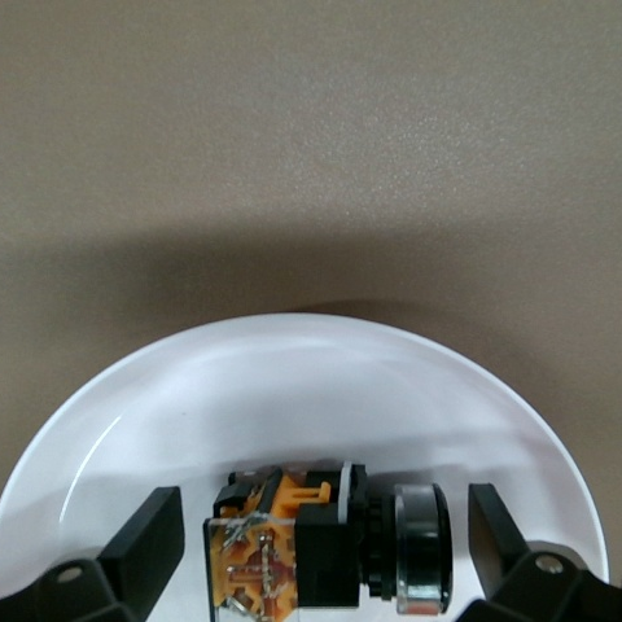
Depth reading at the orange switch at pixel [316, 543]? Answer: approx. 133 mm
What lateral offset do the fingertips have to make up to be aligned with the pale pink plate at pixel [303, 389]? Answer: left 6 mm
